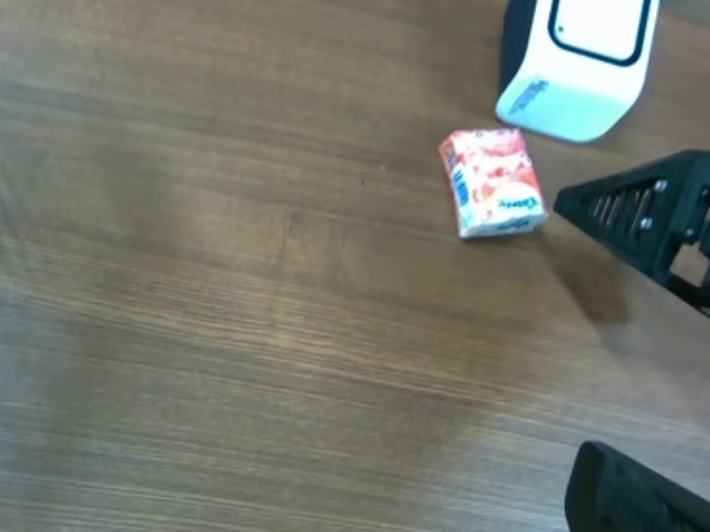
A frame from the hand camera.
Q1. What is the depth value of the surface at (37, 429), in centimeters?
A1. Roughly 31.4 cm.

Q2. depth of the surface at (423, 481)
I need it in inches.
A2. Roughly 14.8 in.

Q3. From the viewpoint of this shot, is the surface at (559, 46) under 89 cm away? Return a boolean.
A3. True

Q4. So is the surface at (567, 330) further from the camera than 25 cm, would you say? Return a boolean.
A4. True

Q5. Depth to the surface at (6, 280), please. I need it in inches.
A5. Roughly 13.2 in.

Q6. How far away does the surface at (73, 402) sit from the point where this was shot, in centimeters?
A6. Roughly 32.5 cm.

